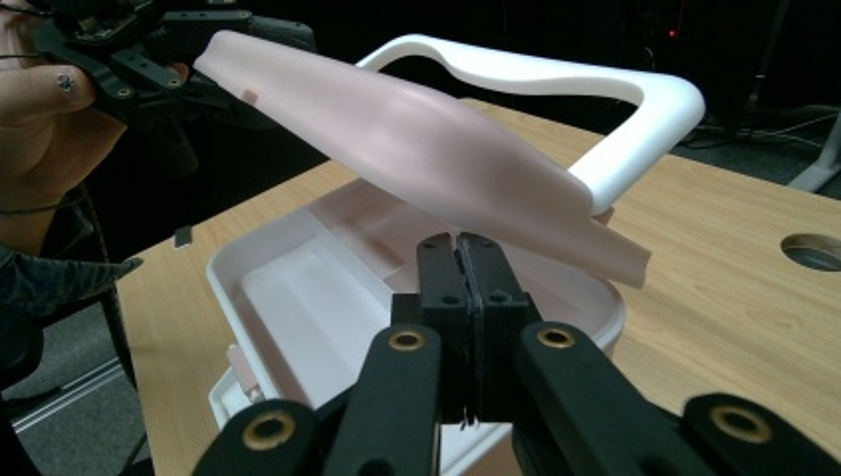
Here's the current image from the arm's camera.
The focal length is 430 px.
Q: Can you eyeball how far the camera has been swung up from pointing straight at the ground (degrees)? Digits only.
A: 52
